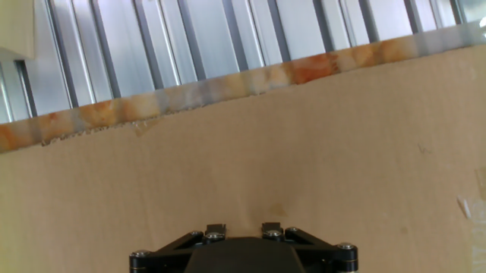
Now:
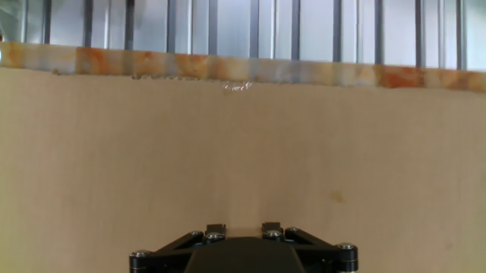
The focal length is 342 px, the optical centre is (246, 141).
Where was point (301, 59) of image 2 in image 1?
[208, 78]
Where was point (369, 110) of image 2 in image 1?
[288, 111]
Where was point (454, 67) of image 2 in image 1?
[366, 42]
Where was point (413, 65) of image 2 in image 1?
[323, 52]
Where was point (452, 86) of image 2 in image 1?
[368, 62]
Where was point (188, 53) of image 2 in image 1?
[92, 103]
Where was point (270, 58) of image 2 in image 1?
[176, 85]
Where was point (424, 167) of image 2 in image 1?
[358, 154]
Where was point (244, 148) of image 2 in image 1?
[171, 184]
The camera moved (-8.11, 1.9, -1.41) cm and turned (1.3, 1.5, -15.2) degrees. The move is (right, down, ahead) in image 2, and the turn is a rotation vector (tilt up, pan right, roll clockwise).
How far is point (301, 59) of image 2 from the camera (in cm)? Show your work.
Same point in image 1: (208, 78)
Lens distortion: small
With the camera's turn undone = (208, 78) rotated by (-1.3, -1.5, 15.2) degrees = (216, 77)
Parallax in x = 216 - 301 = -85 px
Pixels from centre = 216 - 246 = -30 px
Depth = (focal length · move right - pixels from centre · move ahead) / parallax = (342 · (-8.11) - (-30) · (-1.41)) / (-85) = (-2773.62 - 42.3) / (-85) = -2815.92 / (-85) = 33.1 cm
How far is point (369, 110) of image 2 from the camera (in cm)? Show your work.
Same point in image 1: (288, 111)
Lens distortion: small
With the camera's turn undone = (288, 111) rotated by (-1.3, -1.5, 15.2) degrees = (284, 130)
Parallax in x = 284 - 369 = -85 px
Pixels from centre = 284 - 246 = 38 px
Depth = (focal length · move right - pixels from centre · move ahead) / parallax = (342 · (-8.11) - 38 · (-1.41)) / (-85) = (-2773.62 - (-53.58)) / (-85) = -2720.04 / (-85) = 32.0 cm
